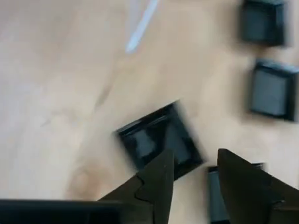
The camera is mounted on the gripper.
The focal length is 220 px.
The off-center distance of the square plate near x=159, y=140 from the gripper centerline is 0.020 m left.
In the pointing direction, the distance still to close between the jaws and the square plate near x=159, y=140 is 0.083 m.
